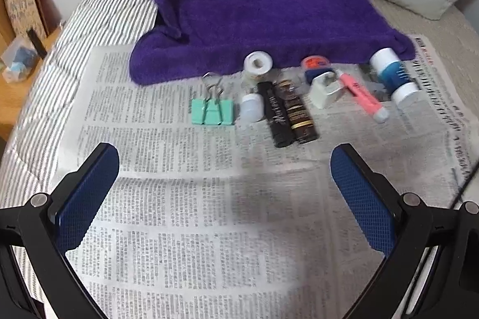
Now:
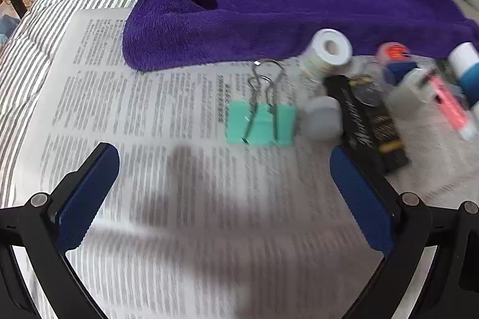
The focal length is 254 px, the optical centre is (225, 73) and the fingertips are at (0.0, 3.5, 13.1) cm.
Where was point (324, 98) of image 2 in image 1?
[251, 95]
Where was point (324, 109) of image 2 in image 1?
[249, 102]
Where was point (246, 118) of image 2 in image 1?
[202, 109]
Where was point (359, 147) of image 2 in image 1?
[275, 125]
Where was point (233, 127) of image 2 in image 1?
[195, 115]
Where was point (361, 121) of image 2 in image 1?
[279, 109]
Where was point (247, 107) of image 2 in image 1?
[202, 103]
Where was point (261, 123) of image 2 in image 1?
[211, 112]
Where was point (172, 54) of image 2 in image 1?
[160, 74]
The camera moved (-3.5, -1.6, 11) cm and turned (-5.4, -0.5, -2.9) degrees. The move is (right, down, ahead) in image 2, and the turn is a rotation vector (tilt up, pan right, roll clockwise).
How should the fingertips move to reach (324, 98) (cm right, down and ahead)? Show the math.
Same point in image 1: (251, 95)
Lens distortion: too large to triangulate
Depth by eye ≈ 15.1 cm
Right of the camera ≈ 6.3 cm
Down from the camera ≈ 1.6 cm
Offset = (right, down, depth) − fingertips = (6.3, 1.6, 15.1) − (0.0, 3.5, 13.1) = (6.3, -1.9, 2.0) cm
Between the fingers? no
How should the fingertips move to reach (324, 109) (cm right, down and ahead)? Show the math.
Same point in image 1: (249, 102)
Lens distortion: too large to triangulate
Depth by eye ≈ 14.7 cm
Right of the camera ≈ 6.1 cm
Down from the camera ≈ 2.3 cm
Offset = (right, down, depth) − fingertips = (6.1, 2.3, 14.7) − (0.0, 3.5, 13.1) = (6.1, -1.2, 1.6) cm
Between the fingers? no
